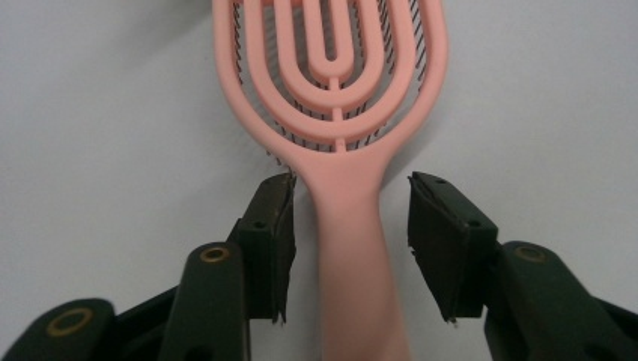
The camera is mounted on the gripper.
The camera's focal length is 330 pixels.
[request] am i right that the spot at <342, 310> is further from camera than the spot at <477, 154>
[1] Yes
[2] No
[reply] 2
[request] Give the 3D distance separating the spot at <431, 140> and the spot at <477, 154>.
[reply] 0.8 inches.
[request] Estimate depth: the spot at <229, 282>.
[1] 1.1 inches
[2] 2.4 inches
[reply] 2
